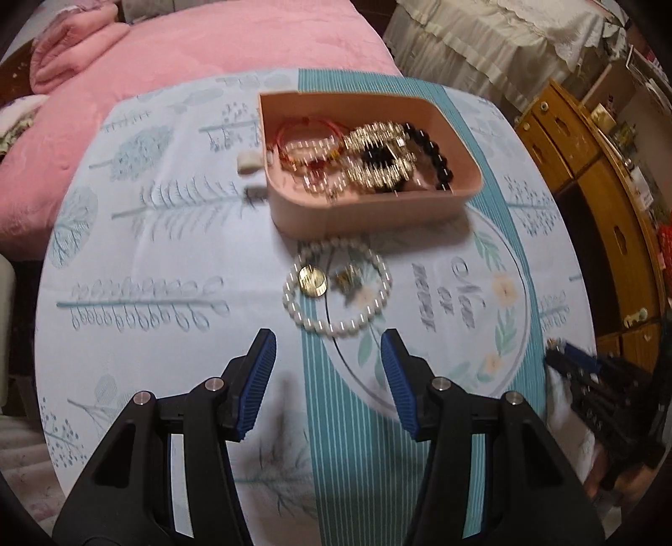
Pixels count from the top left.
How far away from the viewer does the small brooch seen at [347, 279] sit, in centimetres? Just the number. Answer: 18.4
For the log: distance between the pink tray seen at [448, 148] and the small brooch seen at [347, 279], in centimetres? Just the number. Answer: 16.7
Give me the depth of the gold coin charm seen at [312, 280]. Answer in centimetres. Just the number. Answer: 17.9
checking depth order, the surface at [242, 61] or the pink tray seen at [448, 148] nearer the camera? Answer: pink tray seen at [448, 148]
